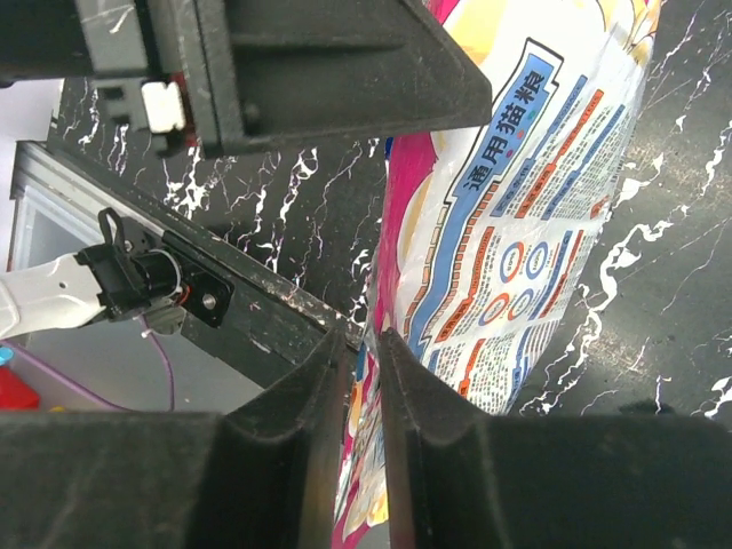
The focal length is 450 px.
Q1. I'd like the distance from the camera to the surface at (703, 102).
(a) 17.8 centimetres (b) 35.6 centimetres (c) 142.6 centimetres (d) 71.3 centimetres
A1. b

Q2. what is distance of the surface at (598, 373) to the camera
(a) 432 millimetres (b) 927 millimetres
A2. a

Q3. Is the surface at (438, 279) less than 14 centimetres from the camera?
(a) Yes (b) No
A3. b

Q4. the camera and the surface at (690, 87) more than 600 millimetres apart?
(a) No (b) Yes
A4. a

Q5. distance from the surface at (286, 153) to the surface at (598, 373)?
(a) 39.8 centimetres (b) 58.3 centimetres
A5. a

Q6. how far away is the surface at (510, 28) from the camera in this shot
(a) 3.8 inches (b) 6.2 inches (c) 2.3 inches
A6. b

